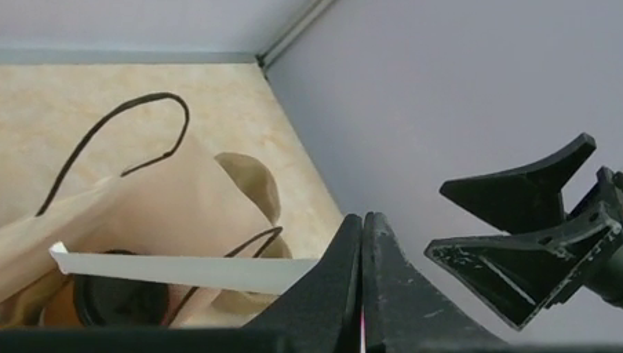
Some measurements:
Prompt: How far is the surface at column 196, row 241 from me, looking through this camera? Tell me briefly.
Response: It's roughly 55.0cm from the lens.

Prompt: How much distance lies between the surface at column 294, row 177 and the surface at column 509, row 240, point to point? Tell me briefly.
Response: approx 64.2cm

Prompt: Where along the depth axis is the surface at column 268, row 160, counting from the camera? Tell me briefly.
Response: The depth is 98.0cm.

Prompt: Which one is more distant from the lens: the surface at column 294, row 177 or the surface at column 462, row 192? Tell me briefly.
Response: The surface at column 294, row 177 is further.

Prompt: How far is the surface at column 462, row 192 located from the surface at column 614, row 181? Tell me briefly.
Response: About 11.8cm.

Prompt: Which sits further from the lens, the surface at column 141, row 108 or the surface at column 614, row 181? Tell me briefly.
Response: The surface at column 141, row 108, by depth.

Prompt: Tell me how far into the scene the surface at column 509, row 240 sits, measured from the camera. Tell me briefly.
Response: That's 37.9cm.

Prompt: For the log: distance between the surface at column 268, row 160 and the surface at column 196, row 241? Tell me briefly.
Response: Roughly 43.9cm in a straight line.

